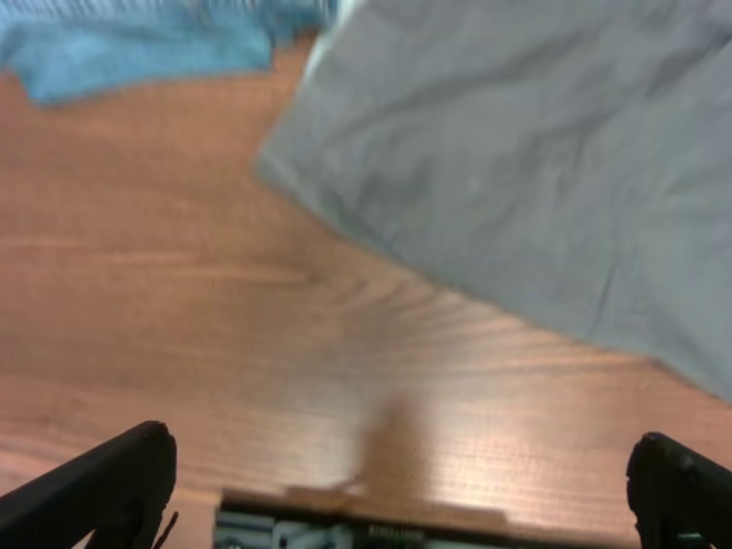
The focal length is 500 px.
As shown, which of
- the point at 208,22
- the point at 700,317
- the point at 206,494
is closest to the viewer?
the point at 208,22

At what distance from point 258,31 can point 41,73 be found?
164 mm

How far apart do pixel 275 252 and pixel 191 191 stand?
8.2cm

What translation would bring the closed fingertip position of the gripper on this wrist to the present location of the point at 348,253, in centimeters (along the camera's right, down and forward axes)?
(-2.0, -5.0, 30.5)

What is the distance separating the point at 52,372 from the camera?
43.6 cm

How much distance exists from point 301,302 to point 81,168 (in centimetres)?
20.4

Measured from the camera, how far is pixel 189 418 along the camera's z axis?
16.91 inches

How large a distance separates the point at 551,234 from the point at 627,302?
0.277 ft

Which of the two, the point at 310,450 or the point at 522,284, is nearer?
the point at 522,284

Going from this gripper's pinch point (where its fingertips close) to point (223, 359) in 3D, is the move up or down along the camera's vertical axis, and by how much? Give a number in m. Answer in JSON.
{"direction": "down", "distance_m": 0.036}

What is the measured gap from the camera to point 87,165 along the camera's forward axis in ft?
1.347

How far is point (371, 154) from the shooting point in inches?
15.29

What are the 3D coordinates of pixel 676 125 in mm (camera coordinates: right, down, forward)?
(241, -116, 364)

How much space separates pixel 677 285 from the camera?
0.379 m

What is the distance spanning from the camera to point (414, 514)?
42.2 cm

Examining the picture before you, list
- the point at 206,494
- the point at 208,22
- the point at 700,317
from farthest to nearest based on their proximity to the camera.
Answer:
the point at 206,494 → the point at 700,317 → the point at 208,22

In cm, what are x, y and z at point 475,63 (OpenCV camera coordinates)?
(8.4, -16.2, 37.3)

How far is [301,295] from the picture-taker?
1.337 ft

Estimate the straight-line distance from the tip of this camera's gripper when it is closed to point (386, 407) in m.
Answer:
0.327

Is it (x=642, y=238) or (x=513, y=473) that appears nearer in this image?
(x=642, y=238)

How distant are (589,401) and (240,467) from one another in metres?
0.300

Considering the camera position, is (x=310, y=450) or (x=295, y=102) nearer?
(x=295, y=102)

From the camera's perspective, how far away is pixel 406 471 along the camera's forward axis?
41.8 centimetres

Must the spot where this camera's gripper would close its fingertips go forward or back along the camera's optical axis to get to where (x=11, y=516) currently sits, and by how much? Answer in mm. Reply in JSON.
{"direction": "back", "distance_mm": 32}

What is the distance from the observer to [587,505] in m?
0.408

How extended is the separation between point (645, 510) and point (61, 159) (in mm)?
458

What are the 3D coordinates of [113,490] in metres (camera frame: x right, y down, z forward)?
(-0.039, 0.033, 0.080)
